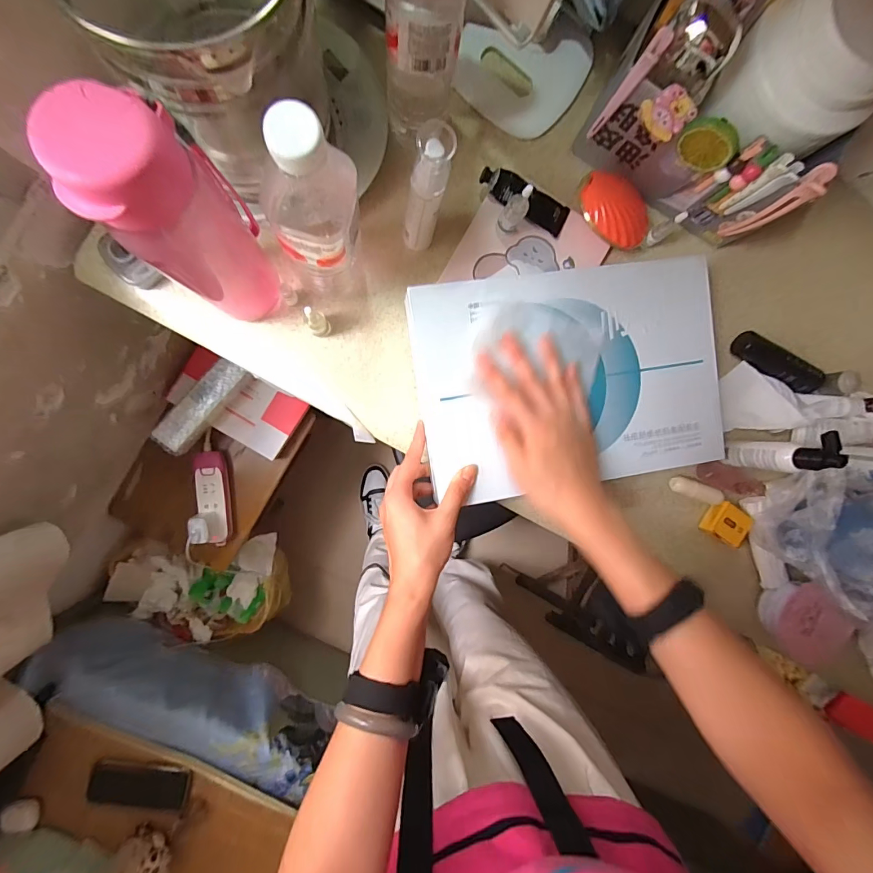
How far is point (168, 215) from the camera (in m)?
0.28
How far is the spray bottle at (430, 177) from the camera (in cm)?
37.6
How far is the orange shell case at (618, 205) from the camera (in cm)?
45.8
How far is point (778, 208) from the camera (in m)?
0.40
